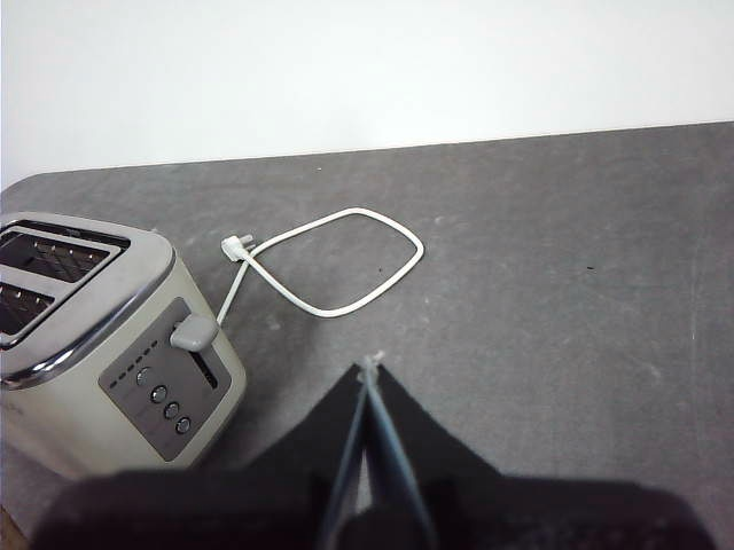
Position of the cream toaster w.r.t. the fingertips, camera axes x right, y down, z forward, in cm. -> (-17.9, 2.1, 20.6)
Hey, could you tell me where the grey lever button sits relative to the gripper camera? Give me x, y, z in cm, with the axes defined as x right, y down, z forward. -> (-13.3, 4.4, 38.2)
